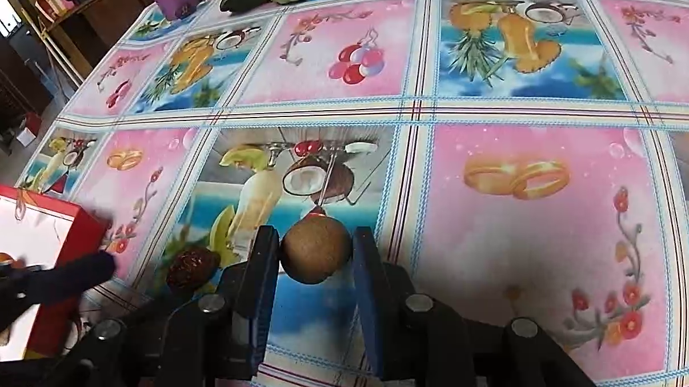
Operator: From the camera's view, to catch the dark red wrinkled date before it topples sideways into the small round brown fruit near 317,251, put the support on its left or right side?
[A] right [B] left
Robot: A
Operator: Would the dark red wrinkled date be on the left or right hand side of a person looking over the camera's shoulder?
[A] right [B] left
Robot: B
Operator: Would `dist(the dark red wrinkled date) < dist(the small round brown fruit near 317,251)` evaluate to true, with dist measured from the camera?
[A] no [B] yes
Robot: A
